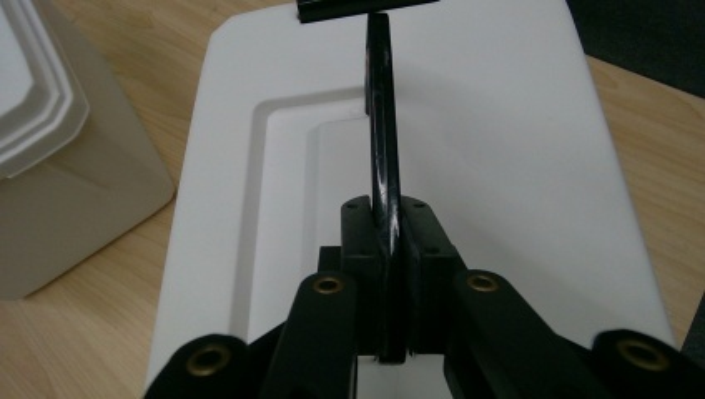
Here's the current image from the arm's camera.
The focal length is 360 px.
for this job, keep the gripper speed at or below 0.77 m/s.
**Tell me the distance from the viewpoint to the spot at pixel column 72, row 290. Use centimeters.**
29.0

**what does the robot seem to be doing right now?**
gripping a thin black object

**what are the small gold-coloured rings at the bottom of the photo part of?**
the gripper's joints

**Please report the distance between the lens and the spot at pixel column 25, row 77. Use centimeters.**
18.2

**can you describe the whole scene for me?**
a black gripper is holding a thin, shiny black piece with a crossbar at its far end. below it is a big white surface with a recessed panel, and a pale container with a lid sits to the left. everything is on a light wood-look surface, with dark areas at the right edge.

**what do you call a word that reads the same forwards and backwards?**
it's called a palindrome.

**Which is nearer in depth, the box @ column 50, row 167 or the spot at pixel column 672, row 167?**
box @ column 50, row 167

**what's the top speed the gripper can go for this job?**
the gripper can go up to 0.77 m/s.

